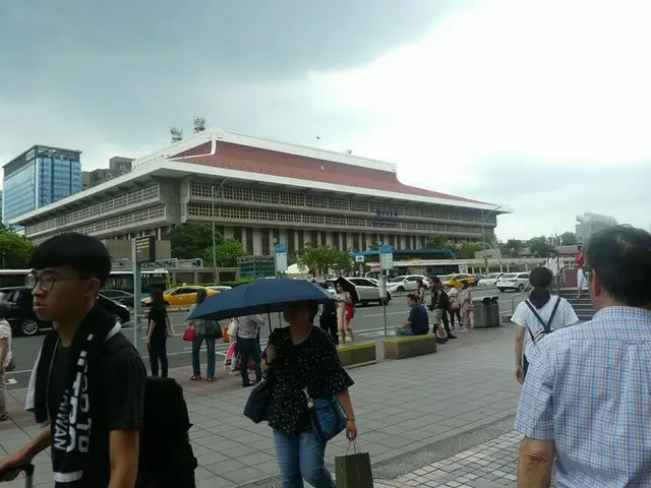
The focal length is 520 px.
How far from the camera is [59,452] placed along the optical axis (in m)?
1.82

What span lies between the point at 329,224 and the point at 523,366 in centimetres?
7368

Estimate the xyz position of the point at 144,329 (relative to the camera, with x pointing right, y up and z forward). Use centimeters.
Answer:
(-730, -348, 2086)

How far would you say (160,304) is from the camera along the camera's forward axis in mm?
9531

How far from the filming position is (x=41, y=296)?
1878 millimetres

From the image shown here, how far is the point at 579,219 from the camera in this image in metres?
6.46

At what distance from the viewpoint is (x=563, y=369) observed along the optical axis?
5.34 ft

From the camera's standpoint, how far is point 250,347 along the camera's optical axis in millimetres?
9219

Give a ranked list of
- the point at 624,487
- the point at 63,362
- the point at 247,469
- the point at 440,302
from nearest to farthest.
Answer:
the point at 624,487, the point at 63,362, the point at 247,469, the point at 440,302

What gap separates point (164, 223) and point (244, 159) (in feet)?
52.3

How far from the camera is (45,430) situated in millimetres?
2107

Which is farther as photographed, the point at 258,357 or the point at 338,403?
the point at 258,357

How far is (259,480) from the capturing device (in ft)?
15.2

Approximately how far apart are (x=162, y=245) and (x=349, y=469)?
769cm

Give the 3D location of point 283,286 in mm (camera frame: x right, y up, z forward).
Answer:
(-301, -301, 3684)

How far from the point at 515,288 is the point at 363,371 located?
34.5 meters

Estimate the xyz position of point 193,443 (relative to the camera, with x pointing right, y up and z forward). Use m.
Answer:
(-1.49, -2.26, 5.84)

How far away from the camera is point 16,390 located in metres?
9.63

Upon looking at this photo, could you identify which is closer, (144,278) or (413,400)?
(413,400)

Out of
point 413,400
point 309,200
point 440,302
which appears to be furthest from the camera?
point 309,200

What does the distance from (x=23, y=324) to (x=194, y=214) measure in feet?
153

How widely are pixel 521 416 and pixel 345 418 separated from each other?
1807 mm

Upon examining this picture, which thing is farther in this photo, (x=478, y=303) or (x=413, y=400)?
(x=478, y=303)
